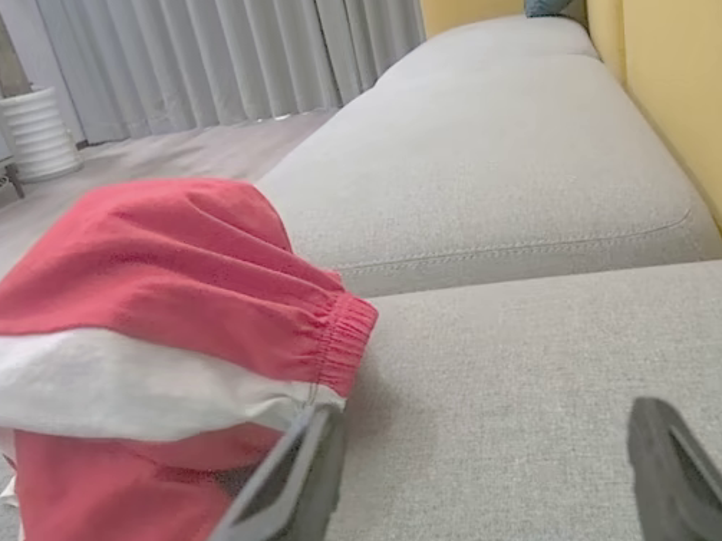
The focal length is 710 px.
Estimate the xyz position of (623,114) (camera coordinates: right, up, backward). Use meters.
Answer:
(0.350, 0.210, -0.937)

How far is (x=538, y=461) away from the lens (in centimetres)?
25.3

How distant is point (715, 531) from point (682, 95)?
85.5 cm

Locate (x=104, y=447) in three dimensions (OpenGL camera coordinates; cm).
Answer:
(-8.1, -5.7, -23.6)

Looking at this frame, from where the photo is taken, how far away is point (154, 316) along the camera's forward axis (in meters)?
0.248

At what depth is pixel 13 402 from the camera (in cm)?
23.1

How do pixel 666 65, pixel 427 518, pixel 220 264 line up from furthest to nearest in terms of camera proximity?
pixel 666 65, pixel 220 264, pixel 427 518

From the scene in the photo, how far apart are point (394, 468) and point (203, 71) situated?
157.61 inches

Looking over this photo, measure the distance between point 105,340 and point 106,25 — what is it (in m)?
4.181

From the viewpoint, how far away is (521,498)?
0.780ft

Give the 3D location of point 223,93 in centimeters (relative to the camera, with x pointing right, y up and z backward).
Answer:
(-70.5, 91.7, -406.2)

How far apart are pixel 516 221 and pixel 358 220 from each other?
15.7cm

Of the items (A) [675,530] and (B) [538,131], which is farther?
(B) [538,131]

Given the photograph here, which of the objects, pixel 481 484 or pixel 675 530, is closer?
pixel 675 530

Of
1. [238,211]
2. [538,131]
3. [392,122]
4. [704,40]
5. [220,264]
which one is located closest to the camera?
[220,264]

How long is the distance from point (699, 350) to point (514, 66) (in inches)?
46.95

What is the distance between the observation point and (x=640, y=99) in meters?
1.185

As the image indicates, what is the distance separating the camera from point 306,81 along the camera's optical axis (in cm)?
393.5

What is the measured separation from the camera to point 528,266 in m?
0.620

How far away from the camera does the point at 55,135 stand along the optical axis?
11.616 ft

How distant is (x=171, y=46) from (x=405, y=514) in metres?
4.083

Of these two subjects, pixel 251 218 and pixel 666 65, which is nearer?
pixel 251 218

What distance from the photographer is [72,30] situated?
409.7 centimetres
